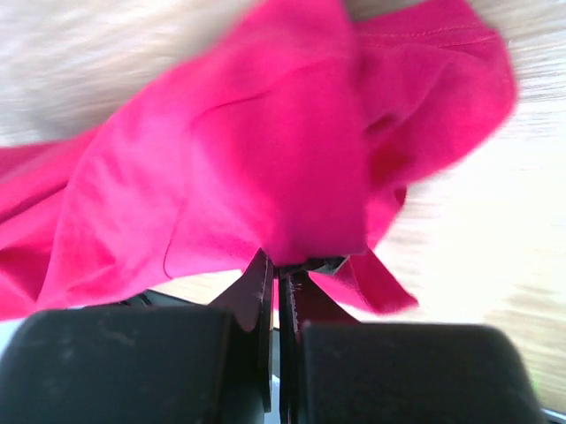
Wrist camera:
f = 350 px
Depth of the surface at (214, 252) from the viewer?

193 mm.

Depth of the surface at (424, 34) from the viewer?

162 mm.

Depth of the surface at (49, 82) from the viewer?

354 mm.

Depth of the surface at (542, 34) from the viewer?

145 mm.

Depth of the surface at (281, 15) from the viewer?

179 mm.

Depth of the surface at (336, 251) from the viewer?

141 mm.

